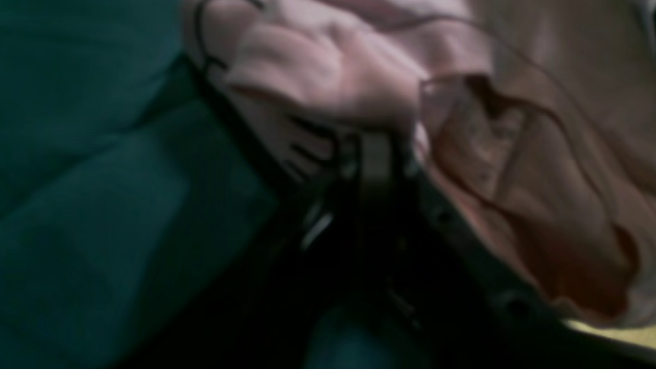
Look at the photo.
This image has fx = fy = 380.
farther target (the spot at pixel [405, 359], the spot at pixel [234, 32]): the spot at pixel [405, 359]
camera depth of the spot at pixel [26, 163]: 0.15 m
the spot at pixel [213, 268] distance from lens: 0.16 m
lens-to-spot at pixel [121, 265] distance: 0.16 m
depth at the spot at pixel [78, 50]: 0.16 m
